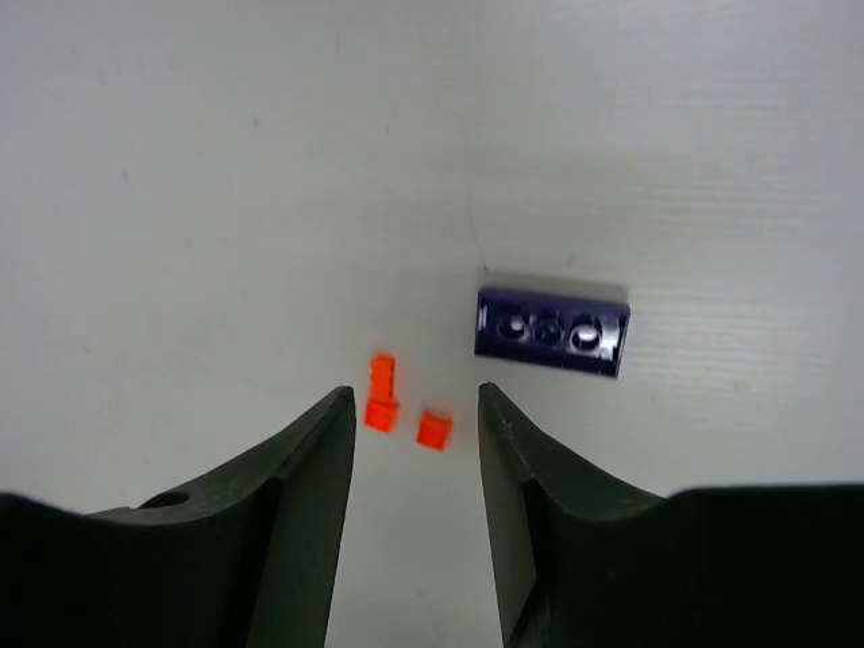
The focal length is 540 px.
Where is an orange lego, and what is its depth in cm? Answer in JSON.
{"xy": [436, 424], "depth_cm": 27.5}
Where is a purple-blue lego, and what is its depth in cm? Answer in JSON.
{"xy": [559, 331], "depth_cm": 22.7}
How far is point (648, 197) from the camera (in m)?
0.205
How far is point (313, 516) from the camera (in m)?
0.095
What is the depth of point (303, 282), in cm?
26.9
